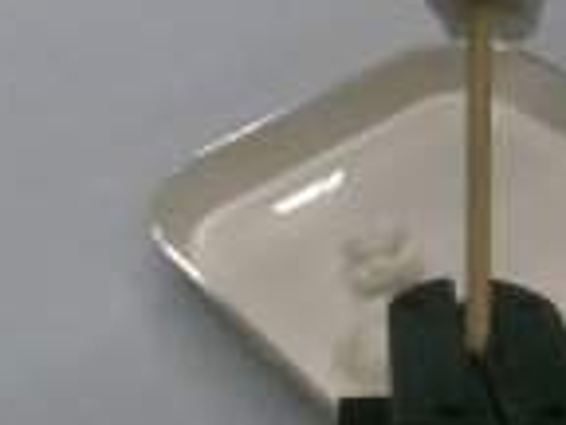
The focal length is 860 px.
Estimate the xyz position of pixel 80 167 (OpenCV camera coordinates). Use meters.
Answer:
(-0.067, -0.014, 0.299)

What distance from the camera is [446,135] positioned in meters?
0.297

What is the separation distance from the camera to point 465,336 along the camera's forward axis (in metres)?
0.094

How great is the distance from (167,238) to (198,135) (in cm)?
6.6

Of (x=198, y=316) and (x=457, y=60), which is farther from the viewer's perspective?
(x=457, y=60)

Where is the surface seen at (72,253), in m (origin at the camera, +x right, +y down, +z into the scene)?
(-0.063, 0.013, 0.266)

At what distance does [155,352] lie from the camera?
234 millimetres

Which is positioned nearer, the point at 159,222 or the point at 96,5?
the point at 159,222

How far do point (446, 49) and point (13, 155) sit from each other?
0.509 ft

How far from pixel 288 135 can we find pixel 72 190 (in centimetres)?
7.3

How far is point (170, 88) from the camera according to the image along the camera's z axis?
1.088 ft

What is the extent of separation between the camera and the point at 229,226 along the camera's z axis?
0.268 metres

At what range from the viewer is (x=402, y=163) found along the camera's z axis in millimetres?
286

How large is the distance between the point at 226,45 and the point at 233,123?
5.4 centimetres

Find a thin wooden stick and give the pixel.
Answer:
(481, 167)

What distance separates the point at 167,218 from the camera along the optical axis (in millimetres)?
256

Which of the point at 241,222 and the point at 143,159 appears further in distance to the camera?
the point at 143,159

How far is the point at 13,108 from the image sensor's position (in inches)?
12.94
